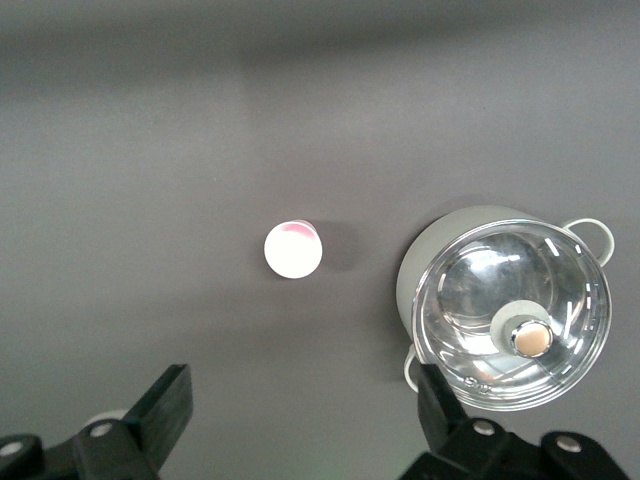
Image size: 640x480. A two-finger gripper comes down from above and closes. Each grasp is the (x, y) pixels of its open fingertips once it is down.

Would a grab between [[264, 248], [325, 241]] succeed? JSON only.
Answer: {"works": true}

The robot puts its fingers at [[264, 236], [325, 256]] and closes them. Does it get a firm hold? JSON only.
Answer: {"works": true}

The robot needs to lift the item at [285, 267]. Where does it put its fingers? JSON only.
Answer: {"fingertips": [[266, 230], [324, 261]]}

